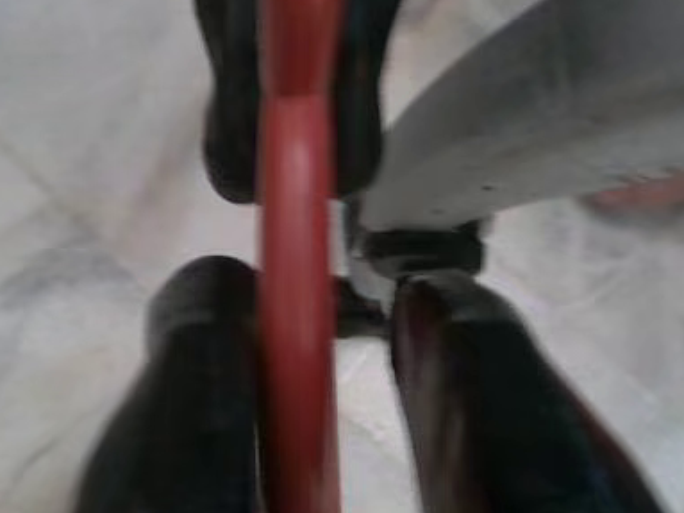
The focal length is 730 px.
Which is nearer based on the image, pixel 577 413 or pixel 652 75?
pixel 577 413

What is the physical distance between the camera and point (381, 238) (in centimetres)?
46.2

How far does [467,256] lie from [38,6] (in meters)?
0.693

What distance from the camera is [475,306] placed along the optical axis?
0.085 m

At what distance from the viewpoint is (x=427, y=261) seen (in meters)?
0.468

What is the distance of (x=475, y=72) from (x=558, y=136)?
0.169 feet

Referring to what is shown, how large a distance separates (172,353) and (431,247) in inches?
15.56

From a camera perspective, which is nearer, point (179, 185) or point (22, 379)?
point (22, 379)

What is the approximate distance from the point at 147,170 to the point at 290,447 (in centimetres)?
80.8

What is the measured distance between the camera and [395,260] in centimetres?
47.2

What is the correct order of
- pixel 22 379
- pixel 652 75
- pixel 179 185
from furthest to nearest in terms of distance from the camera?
1. pixel 179 185
2. pixel 22 379
3. pixel 652 75

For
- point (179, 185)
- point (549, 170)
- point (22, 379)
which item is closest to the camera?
point (549, 170)

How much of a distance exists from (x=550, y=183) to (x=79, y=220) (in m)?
0.607

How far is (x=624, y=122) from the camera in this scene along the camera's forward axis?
27.6 centimetres

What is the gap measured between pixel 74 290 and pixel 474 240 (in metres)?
0.487

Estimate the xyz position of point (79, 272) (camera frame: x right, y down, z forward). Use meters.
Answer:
(-0.293, 0.019, 0.781)

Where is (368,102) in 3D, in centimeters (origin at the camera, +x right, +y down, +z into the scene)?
(0.4, -2.6, 12.1)

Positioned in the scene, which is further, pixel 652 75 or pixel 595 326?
pixel 595 326

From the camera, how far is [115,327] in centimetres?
77.1

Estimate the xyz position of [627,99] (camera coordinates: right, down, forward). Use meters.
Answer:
(0.101, -0.056, 0.268)

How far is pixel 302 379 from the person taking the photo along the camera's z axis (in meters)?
0.076

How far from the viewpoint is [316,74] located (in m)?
0.076

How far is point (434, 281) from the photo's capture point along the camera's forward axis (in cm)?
9.1
